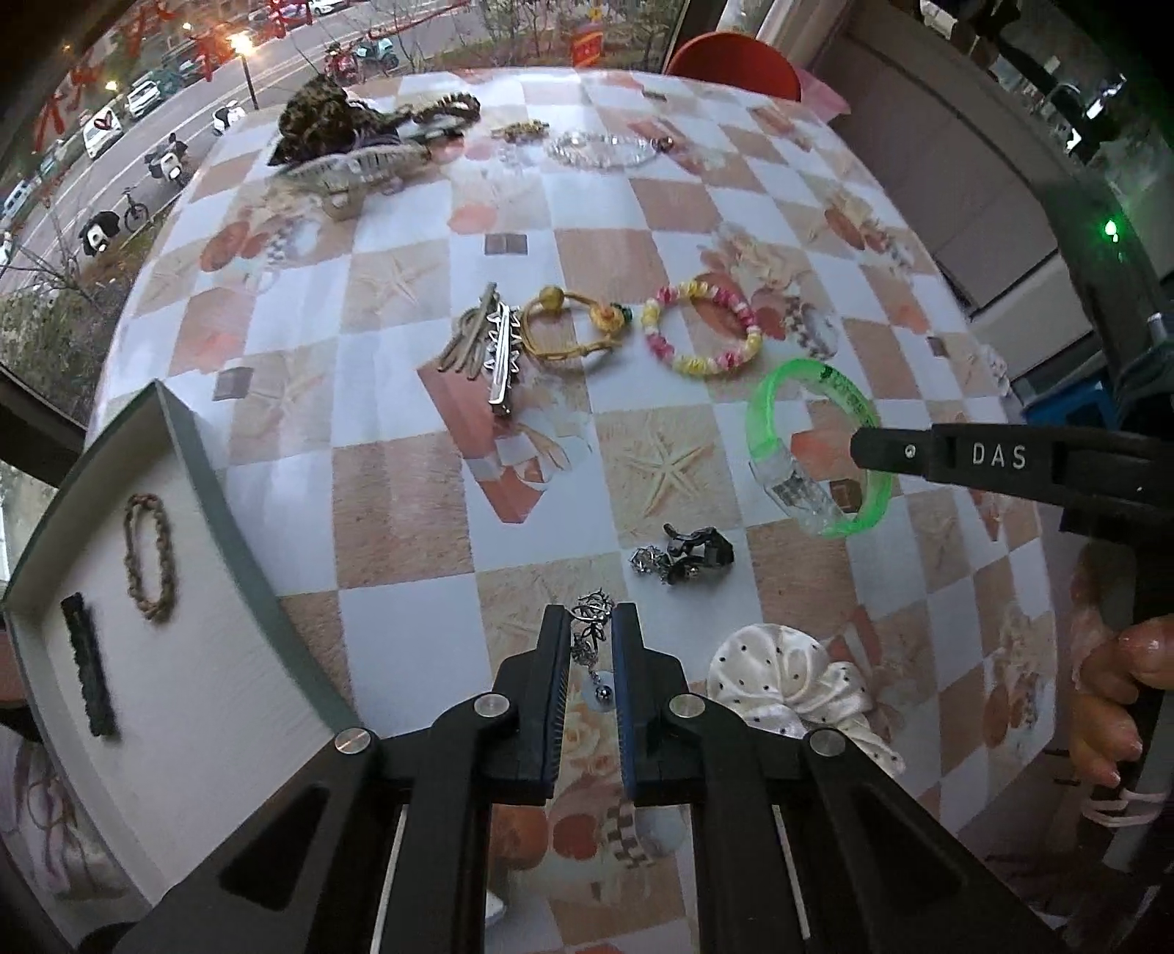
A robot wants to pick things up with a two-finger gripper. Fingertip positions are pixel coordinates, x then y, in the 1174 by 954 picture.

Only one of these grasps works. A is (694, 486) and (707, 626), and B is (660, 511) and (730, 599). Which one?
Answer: A

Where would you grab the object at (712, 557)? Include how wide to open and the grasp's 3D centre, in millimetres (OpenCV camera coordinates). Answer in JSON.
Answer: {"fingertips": [[699, 511], [702, 600]], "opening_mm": 41, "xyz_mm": [50, 24, 203]}

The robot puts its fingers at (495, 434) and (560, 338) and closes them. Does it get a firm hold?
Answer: Yes

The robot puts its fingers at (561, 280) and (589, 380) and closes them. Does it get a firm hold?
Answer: Yes

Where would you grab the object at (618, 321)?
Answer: [[545, 275], [566, 393]]

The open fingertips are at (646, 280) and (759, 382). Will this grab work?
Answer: Yes

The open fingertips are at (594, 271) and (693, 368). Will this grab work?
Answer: No

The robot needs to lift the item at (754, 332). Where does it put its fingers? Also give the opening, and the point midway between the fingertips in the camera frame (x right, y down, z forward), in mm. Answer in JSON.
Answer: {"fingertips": [[647, 279], [759, 382]], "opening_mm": 89, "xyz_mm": [63, -99, 240]}

